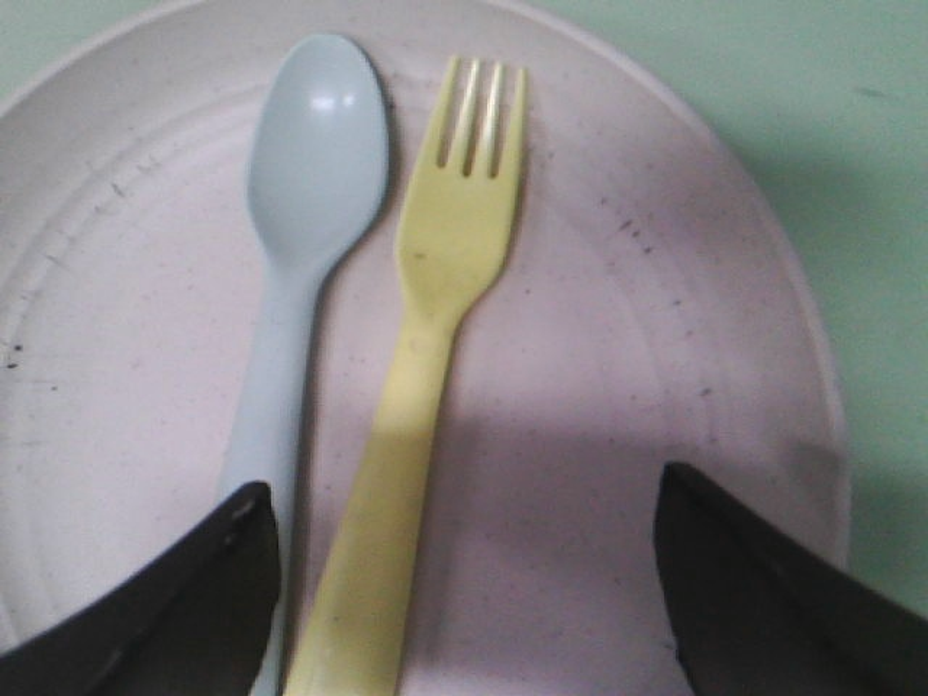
Measured at the fingertips, my distance to the plate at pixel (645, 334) is 0.066 m.
The distance separating the fork from the fingertips is 0.076 m.
